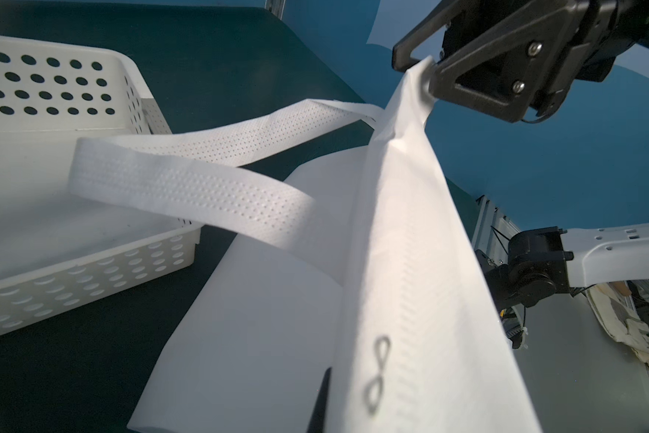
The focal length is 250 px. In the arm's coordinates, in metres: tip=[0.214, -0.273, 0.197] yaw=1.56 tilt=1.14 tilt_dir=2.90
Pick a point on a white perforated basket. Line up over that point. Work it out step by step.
White perforated basket: pixel (91, 87)
Where the gripper would land: (262, 395)
Offset right in the image ≈ -0.224 m
Offset up in the image ≈ 0.236 m
Image right, in the arm's axes = (cos(yaw), sin(yaw)) = (cos(1.56), sin(1.56)) = (0.011, 1.000)
Image up, in the arm's axes = (-sin(yaw), cos(yaw)) = (-1.000, 0.011)
Move = offset right * image right + offset up * image up = -0.224 * (0.011, 1.000) + 0.236 * (-1.000, 0.011) = (-0.238, -0.221) m
Goal = tip + move = (0.214, -0.273) + (-0.238, -0.221) = (-0.024, -0.494) m
Length of the move = sqrt((-0.238)^2 + (-0.221)^2) = 0.325 m
Lined up to begin with (within 0.02 m)? 0.325 >= 0.02, so no
